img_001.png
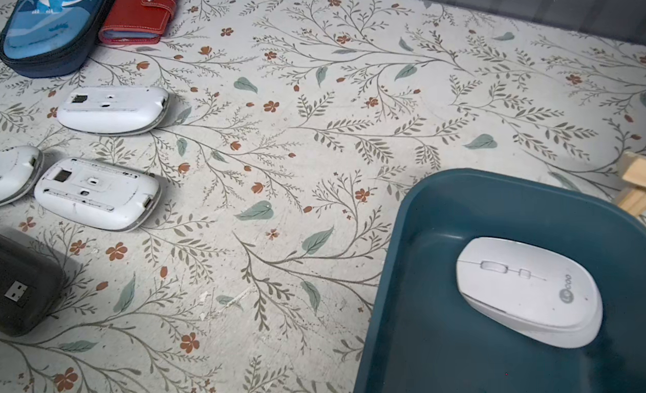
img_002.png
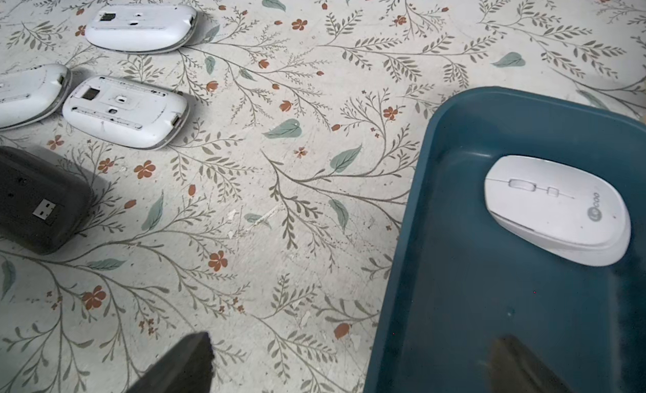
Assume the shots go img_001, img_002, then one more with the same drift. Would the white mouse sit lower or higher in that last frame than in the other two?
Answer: Higher
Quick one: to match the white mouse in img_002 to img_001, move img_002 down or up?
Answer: Down
